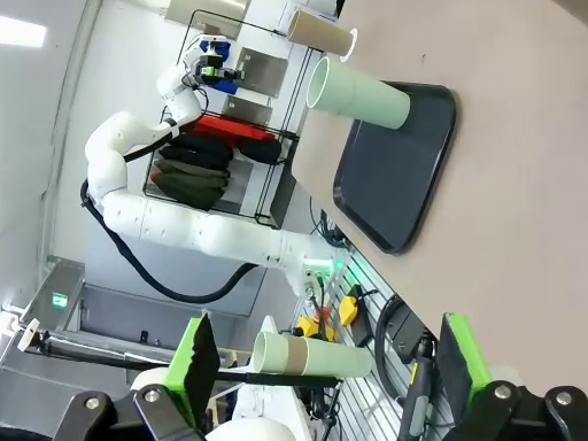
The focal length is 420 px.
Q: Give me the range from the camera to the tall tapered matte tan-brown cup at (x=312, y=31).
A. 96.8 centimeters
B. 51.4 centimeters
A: A
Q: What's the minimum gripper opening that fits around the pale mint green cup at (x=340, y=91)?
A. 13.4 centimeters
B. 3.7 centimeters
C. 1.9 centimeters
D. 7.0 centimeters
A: D
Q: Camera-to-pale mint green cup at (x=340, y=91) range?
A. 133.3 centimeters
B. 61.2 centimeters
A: B
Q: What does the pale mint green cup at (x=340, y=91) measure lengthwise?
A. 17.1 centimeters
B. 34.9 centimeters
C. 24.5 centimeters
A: A
